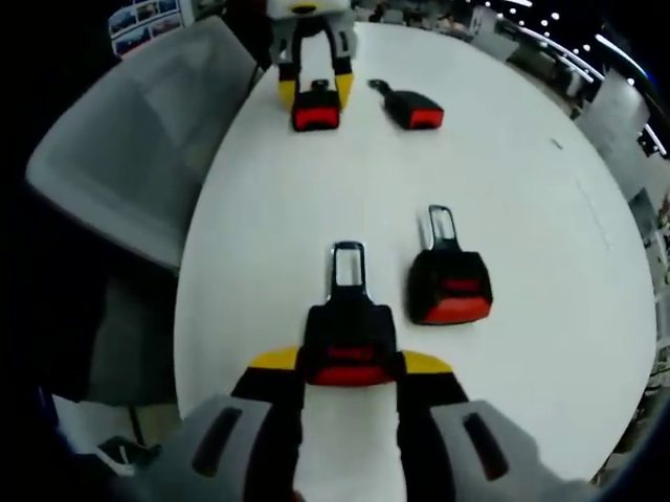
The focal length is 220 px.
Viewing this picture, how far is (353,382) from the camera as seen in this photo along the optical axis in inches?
4.08

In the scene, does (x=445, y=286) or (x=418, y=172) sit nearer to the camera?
(x=445, y=286)

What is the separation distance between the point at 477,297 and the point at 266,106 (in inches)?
12.81

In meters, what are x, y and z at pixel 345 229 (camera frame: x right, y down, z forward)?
(0.003, -0.019, 0.160)

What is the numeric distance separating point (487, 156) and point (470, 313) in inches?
8.07

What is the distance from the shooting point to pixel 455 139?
212 mm

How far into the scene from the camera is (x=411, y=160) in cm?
19.2

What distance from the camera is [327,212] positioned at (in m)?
0.166

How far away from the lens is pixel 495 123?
245mm

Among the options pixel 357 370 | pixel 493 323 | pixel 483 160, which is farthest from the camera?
pixel 483 160

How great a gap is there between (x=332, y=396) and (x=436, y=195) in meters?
0.174

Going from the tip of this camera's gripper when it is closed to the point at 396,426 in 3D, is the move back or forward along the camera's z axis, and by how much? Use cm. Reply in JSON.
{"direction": "back", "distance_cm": 2.0}

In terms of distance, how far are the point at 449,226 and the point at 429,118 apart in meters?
0.135

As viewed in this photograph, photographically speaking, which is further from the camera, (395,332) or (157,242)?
(157,242)

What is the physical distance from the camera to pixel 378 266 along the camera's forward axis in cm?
14.9

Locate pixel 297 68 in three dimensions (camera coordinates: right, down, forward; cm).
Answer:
(-4.8, -20.8, 17.6)

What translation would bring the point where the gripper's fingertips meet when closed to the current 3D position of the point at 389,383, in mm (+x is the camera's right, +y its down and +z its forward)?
(26, 16, -8)

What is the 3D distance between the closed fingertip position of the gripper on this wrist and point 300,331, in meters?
0.033

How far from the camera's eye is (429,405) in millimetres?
58

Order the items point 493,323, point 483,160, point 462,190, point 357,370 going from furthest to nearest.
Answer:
point 483,160, point 462,190, point 493,323, point 357,370

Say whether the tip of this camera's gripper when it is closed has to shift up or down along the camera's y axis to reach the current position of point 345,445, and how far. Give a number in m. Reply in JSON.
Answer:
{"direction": "down", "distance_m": 0.055}

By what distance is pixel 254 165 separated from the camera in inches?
7.50

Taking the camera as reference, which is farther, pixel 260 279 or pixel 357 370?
pixel 260 279

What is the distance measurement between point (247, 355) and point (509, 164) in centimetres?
33.4

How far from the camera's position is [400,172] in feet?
0.606

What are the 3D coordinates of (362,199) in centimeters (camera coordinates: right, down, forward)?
(1.7, -4.5, 17.1)

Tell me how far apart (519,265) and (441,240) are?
0.293ft
